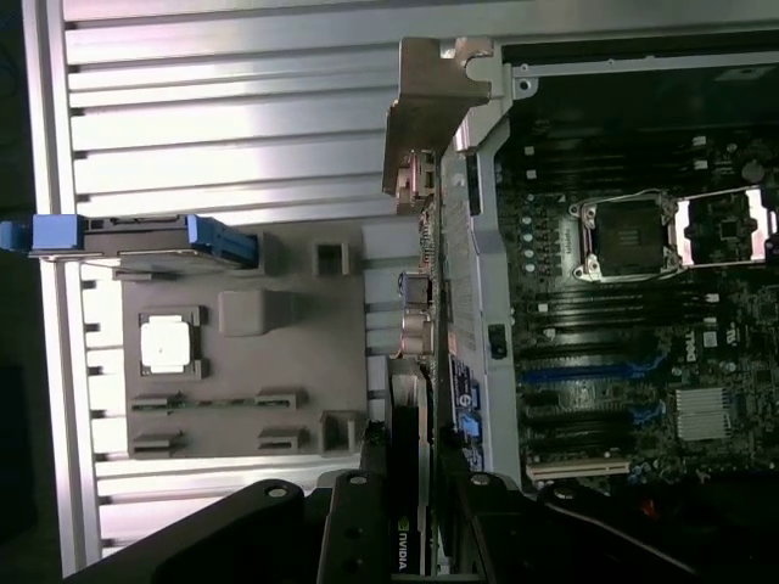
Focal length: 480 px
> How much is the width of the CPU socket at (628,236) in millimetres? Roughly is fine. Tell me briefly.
Around 81 mm, I'd say.
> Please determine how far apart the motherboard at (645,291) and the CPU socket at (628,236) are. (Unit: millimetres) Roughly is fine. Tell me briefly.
roughly 51 mm
